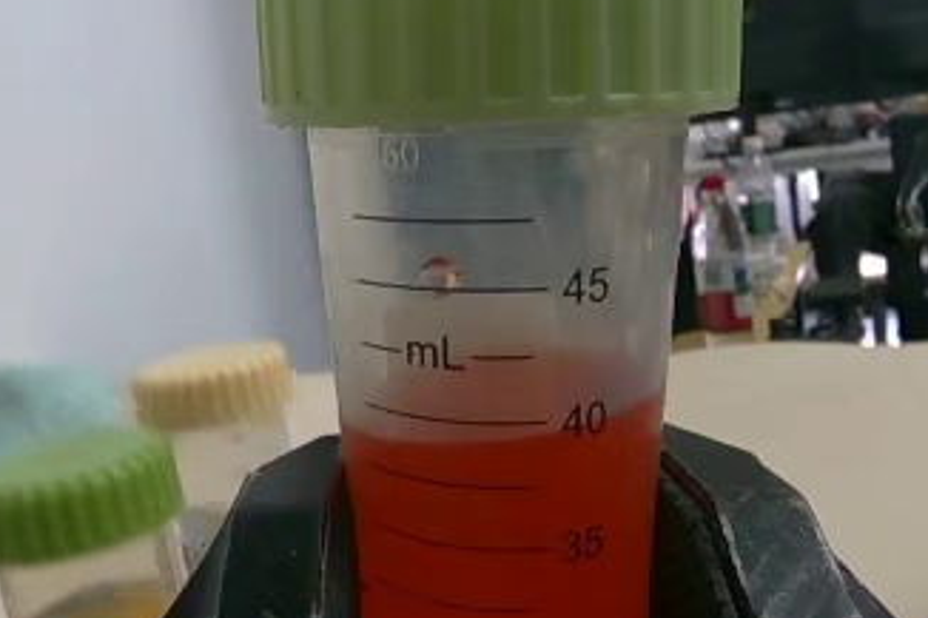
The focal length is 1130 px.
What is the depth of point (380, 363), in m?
0.08
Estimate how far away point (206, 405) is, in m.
0.23
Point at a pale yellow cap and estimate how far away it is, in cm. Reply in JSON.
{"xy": [220, 385], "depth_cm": 23.2}
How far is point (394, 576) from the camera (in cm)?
8.3
